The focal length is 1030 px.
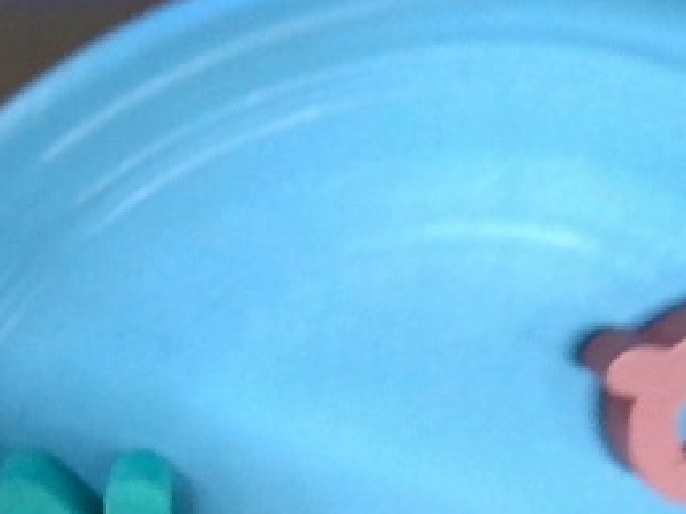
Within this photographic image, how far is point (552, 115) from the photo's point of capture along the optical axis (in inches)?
5.43

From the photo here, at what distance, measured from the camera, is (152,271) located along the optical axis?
5.38 inches

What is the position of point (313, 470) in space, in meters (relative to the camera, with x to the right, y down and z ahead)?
(-0.004, 0.032, 0.154)

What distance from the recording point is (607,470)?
0.163 metres

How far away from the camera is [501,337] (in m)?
0.151

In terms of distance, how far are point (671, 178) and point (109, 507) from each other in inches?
3.52

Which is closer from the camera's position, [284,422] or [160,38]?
[160,38]

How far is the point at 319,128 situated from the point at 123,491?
57 millimetres

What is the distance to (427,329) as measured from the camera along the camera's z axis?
148mm

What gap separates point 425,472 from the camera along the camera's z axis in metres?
0.157

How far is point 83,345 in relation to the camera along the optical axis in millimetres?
139

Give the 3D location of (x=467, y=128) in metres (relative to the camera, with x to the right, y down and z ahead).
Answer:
(0.016, -0.016, 0.137)

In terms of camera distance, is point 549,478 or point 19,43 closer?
point 19,43

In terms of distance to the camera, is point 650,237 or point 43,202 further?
point 650,237

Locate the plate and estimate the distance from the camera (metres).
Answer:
(388, 237), 0.142 metres

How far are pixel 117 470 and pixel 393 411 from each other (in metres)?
0.041

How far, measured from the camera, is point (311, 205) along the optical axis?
13.8 cm

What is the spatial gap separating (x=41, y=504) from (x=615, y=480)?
8.9 centimetres
